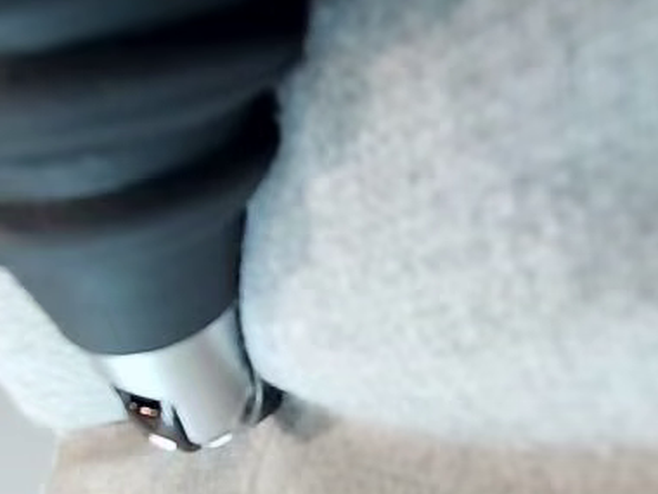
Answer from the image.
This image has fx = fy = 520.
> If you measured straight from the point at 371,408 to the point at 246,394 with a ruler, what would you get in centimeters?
2.3
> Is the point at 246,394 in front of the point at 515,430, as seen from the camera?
no
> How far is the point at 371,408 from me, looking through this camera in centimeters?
7.2
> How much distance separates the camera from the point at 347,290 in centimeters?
6.5
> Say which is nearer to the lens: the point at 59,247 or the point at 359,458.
point at 59,247
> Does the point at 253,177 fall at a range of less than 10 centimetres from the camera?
yes
